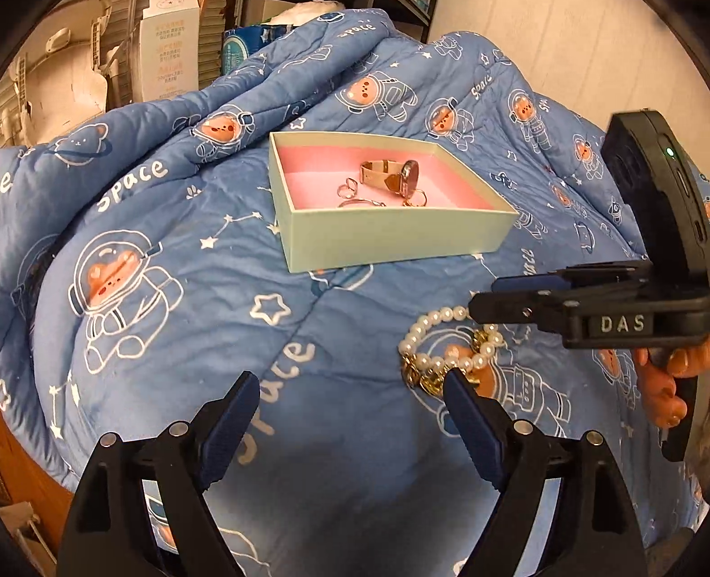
d(the box near (388, 237), point (214, 90)):
28.9 cm.
the box near (388, 237)/point (388, 90) closer to camera:
The box near (388, 237).
the quilt near (172, 265) distance to camera:
15.2 cm.
camera range to point (313, 461):
10.2 cm.
point (324, 266) distance from lens:
18.4 cm.
measured depth of point (486, 206):
24.7 cm.
which nearer point (183, 172) vs point (248, 470):
Point (248, 470).
measured depth of point (214, 90):
24.0 cm.
